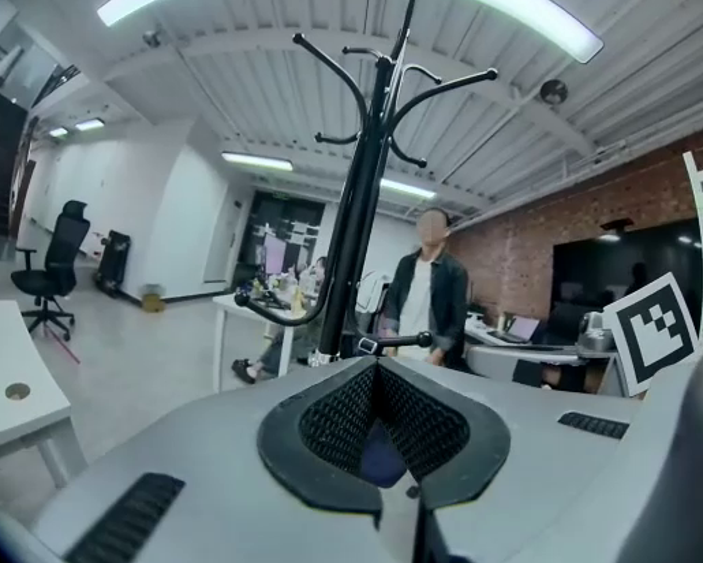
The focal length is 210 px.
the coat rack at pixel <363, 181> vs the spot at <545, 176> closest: The coat rack at pixel <363, 181>
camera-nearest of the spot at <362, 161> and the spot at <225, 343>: The spot at <362, 161>
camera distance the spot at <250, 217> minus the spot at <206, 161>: 6.0 ft
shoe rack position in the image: Shoe rack not visible
